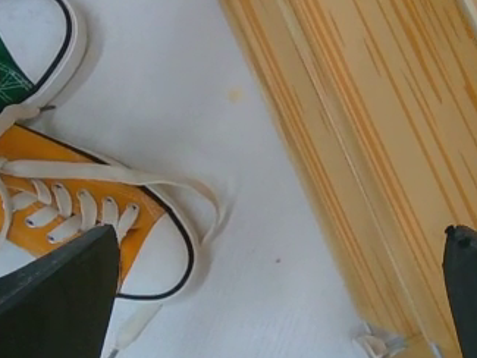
If air were blown at the orange shoe from the outside inward toward the photo's middle, which way would the orange shoe be pushed, right or left?
Right
Sliding the camera sideways to get the orange shoe out of the shot quickest, which way should it move, left or right?
Right
Is a small rightward camera yaw a good way to centre the green sneaker?
No
